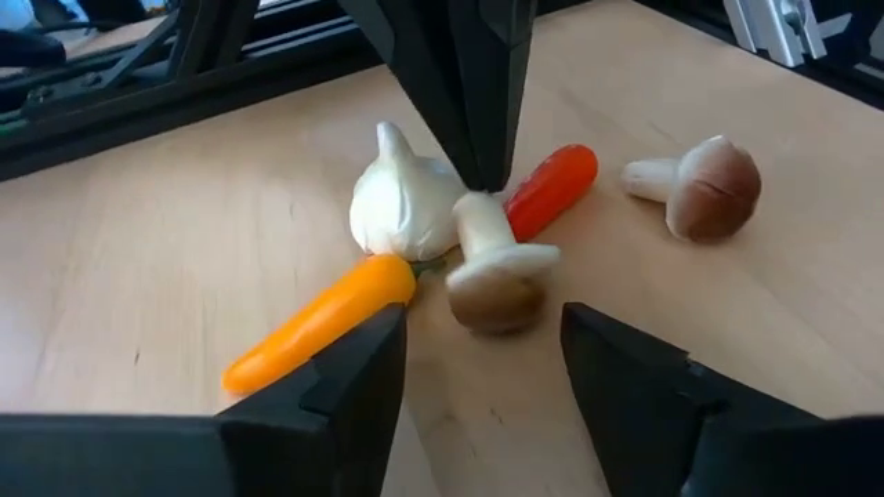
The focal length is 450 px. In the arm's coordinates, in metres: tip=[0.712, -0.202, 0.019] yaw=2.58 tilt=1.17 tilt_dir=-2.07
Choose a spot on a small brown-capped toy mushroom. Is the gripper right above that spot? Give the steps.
Small brown-capped toy mushroom: pixel (492, 269)
Spot straight below the gripper: (487, 330)
Gap right in the image ≈ 0.003 m
Gap up in the image ≈ 0.004 m
Image right, in the arm's axes = (cos(yaw), sin(yaw)) = (cos(2.58), sin(2.58)) = (-0.846, 0.533)
Image up, in the arm's axes = (-sin(yaw), cos(yaw)) = (-0.533, -0.846)
Move = gap right × image right + gap up × image up = 0.003 × (-0.846, 0.533) + 0.004 × (-0.533, -0.846) = (-0.005, -0.002) m
Goal = tip + move = (0.712, -0.202) + (-0.005, -0.002) = (0.707, -0.204) m
Length of the move = √((-0.005)² + (-0.002)²) = 0.005 m
Lined up (within 0.02 m)? 0.005 < 0.02, so yes
